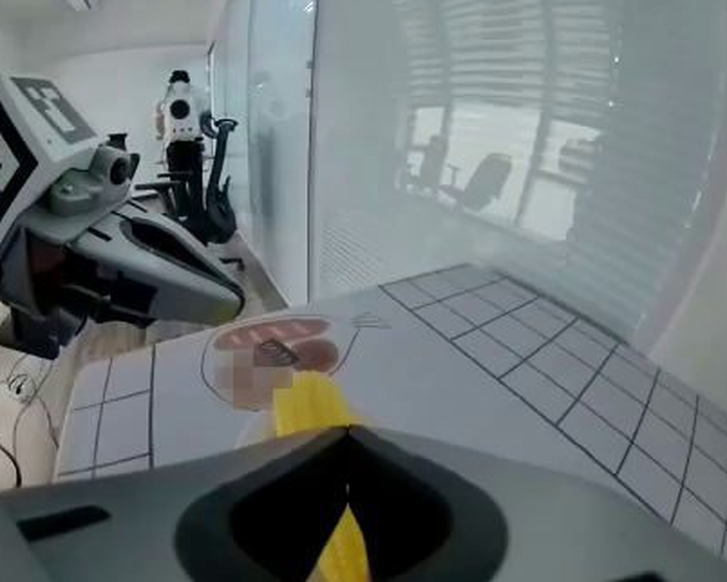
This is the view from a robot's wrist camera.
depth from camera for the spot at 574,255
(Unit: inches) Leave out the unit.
14.0

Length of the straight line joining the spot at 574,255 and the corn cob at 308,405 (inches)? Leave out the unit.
16.7

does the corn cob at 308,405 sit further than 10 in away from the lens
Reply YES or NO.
NO

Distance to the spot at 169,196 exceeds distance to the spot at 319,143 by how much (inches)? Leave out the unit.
13.6

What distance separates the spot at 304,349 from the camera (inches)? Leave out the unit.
10.5

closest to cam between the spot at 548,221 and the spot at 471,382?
spot at 471,382

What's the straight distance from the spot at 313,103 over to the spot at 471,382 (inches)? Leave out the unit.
41.4

